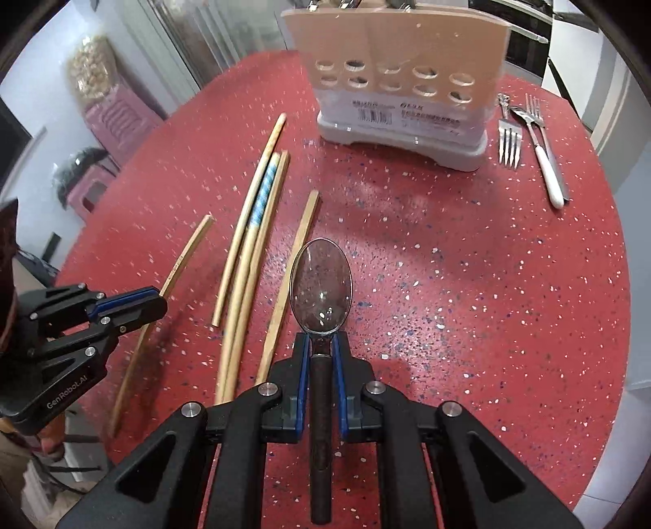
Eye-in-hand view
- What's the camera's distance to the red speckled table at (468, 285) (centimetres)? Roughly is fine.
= 14
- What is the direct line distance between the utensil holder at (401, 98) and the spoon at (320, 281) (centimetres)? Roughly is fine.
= 14
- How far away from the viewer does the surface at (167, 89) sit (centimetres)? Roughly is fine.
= 75
